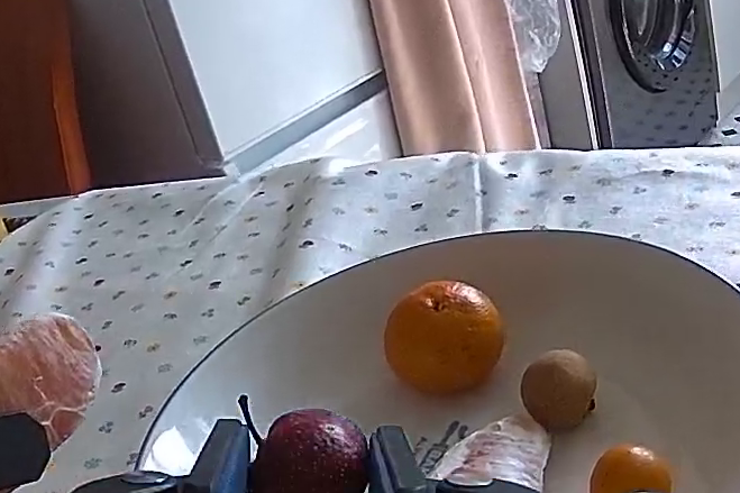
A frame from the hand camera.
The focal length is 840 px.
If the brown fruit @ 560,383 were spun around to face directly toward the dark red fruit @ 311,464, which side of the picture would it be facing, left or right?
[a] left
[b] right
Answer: a
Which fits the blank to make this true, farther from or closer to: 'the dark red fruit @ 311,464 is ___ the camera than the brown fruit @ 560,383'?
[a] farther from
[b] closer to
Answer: b
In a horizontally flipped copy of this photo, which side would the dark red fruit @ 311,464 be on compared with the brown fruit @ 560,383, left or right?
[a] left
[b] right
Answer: b
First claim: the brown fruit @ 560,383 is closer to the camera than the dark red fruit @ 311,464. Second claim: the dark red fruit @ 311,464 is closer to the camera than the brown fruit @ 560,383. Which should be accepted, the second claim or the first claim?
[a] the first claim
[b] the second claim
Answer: b
